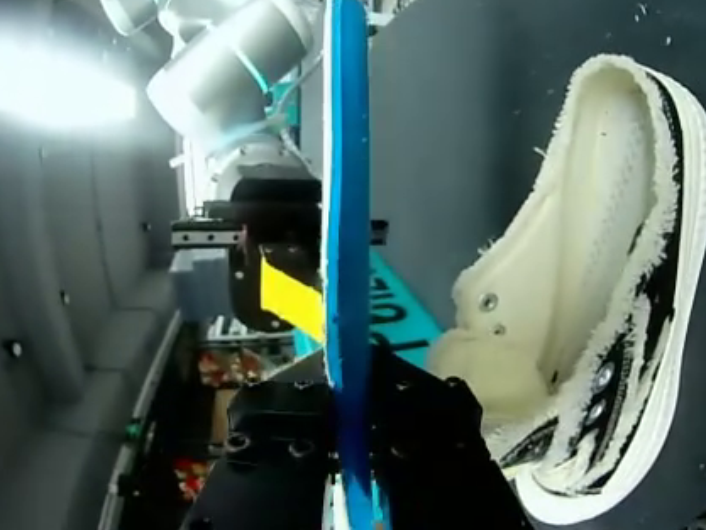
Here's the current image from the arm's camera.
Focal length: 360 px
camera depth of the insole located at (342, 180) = 8.0 cm
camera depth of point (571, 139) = 14.1 cm
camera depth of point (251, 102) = 31.3 cm
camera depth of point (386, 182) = 56.9 cm
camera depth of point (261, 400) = 8.3 cm
